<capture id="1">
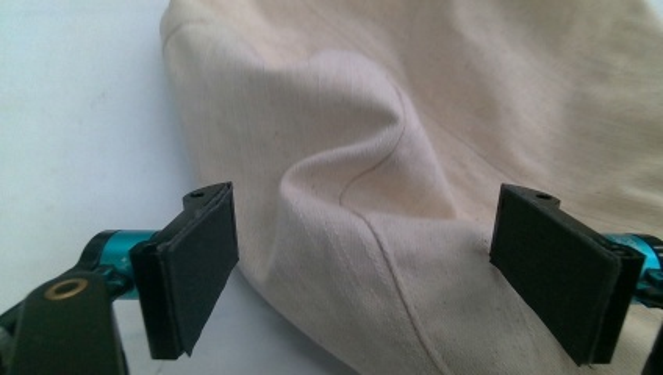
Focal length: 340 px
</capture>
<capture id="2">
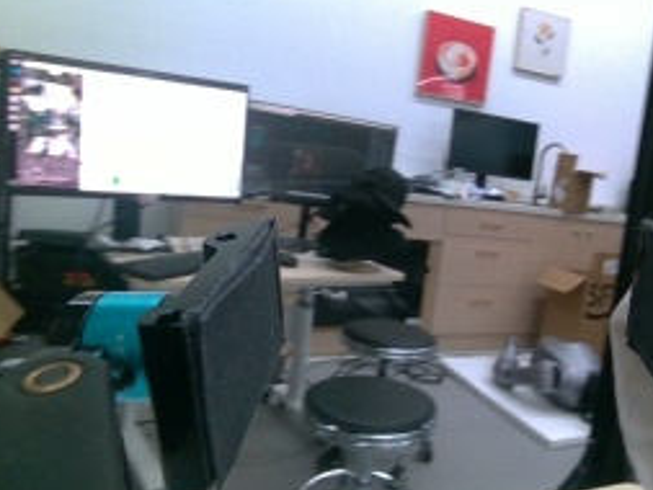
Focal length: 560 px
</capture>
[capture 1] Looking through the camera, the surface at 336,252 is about 9.8 cm away.
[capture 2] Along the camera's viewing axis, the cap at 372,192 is 167.3 cm out.
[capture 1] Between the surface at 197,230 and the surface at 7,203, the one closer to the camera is the surface at 197,230.
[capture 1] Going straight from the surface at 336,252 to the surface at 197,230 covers 4.0 cm.
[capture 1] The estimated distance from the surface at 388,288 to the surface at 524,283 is 3.3 cm.
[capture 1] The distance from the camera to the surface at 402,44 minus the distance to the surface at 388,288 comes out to 7.8 cm.
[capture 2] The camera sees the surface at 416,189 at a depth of 297.6 cm.
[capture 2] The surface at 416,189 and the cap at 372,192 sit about 135.6 cm from each other.
